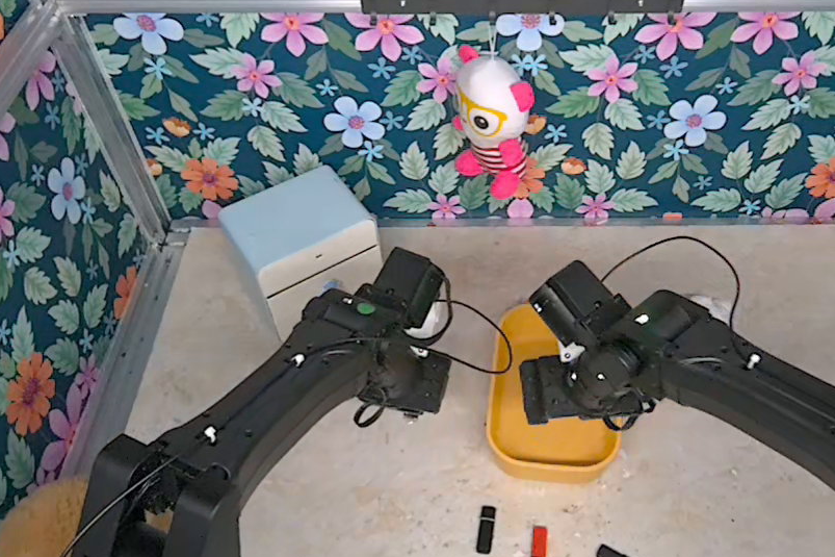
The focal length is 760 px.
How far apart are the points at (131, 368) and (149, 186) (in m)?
0.299
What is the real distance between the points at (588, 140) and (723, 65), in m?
0.216
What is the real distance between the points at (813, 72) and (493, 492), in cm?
72.7
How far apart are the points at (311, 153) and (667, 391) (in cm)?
74.6
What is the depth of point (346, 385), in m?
0.608
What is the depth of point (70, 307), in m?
1.041
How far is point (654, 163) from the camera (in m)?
1.182
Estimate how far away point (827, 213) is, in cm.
126.0
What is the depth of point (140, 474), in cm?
46.6
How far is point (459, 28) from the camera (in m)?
1.011
